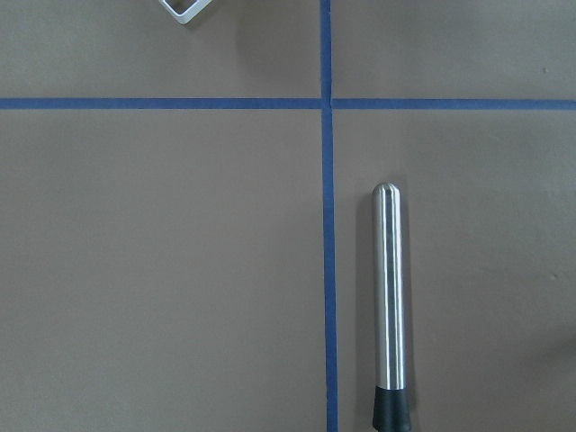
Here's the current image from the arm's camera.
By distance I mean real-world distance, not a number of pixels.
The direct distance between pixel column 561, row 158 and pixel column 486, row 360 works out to 19.8 cm.
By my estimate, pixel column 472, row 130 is 38.4 cm from the camera.
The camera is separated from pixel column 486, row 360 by 37.4 cm.
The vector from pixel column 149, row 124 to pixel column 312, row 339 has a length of 23.8 cm.
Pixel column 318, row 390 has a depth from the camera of 36.6 cm.
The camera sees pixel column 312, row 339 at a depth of 36.8 cm.
